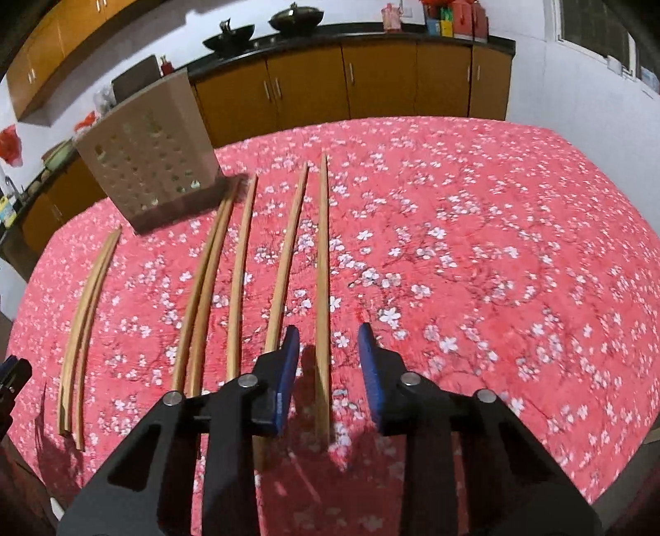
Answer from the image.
How far from the perforated holder located at 149,152 is point 140,381?
A) 19.7 centimetres
B) 10.2 centimetres
C) 38.0 centimetres
D) 73.3 centimetres
A)
How far from the table located at 494,248 is point 239,109?
A) 72.5 centimetres
B) 135.9 centimetres
B)
How far from point 306,107 is point 438,464?
A) 311.1 centimetres
B) 143.4 centimetres
B)
How far from point 523,401 is point 399,459?
A) 4.4 centimetres
B) 22.5 centimetres
C) 7.6 centimetres
D) 13.0 centimetres
C)
Which is nearer to the camera, would you say: the perforated holder located at 149,152 or point 140,381?
A) point 140,381
B) the perforated holder located at 149,152
A)
Let me know the depth of the table located at 494,248.
A) 49.8 centimetres
B) 16.2 centimetres
C) 28.5 centimetres
B)
Work out how far point 399,459 is from the camera's viewpoint.
A) 9.5 centimetres
B) 1.0 centimetres
C) 4.5 centimetres
D) 2.1 centimetres
A)
